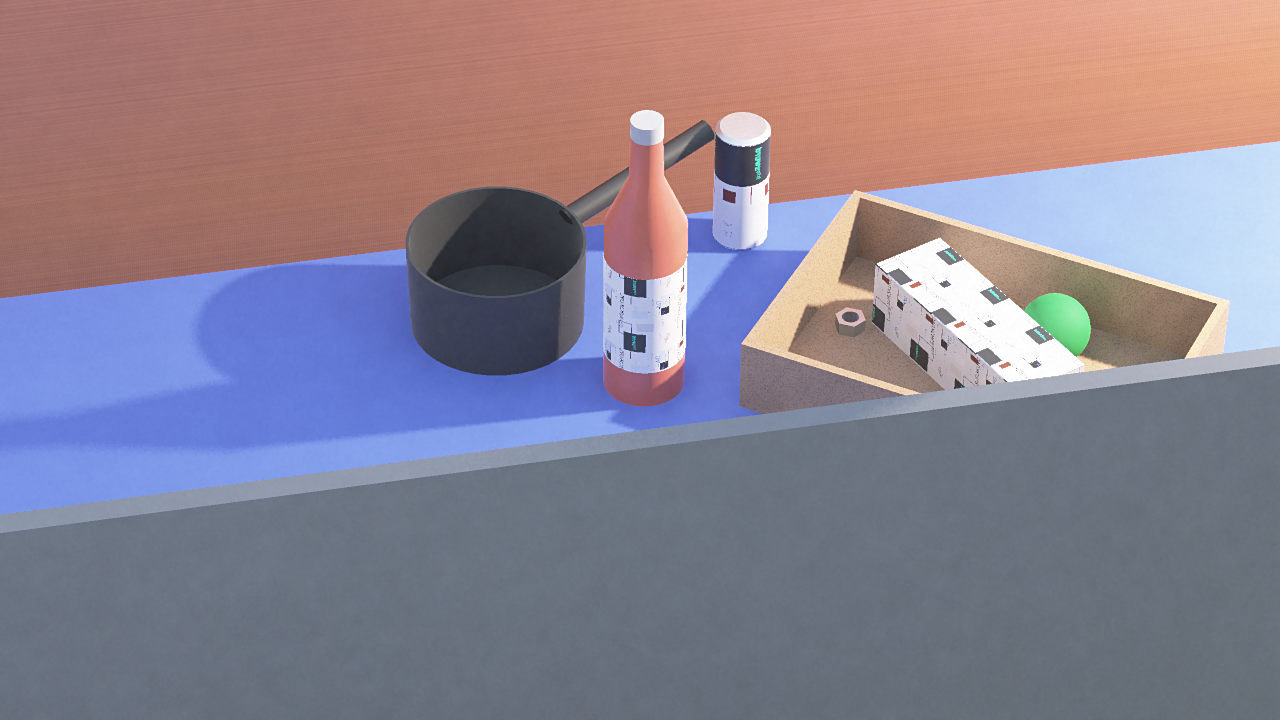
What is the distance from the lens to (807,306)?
3.864m

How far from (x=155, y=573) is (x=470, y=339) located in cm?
87.3

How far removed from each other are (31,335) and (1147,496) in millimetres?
1218

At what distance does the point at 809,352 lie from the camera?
384.8 cm

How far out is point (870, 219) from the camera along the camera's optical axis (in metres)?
3.925

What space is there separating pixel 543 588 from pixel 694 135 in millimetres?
950

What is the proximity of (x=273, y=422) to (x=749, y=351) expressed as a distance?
1.455 feet

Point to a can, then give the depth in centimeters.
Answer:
(741, 181), 391.1 centimeters

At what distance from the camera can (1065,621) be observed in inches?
125.72

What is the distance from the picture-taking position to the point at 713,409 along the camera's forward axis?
3.787 meters

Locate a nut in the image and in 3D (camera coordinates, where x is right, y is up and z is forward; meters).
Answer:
[850,322], at (0.199, 0.035, 3.861)

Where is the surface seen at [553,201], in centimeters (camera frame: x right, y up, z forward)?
(-8.2, 15.0, 387.3)

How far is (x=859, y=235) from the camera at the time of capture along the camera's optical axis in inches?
155.25

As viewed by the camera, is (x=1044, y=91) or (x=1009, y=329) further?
(x=1044, y=91)

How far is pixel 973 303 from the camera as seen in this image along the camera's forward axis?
12.436ft

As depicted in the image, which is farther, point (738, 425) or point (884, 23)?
point (884, 23)

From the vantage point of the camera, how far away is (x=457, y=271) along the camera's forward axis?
3934mm

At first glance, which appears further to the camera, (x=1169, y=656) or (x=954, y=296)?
(x=954, y=296)

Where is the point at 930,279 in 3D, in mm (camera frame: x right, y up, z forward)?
(271, 75, 3818)
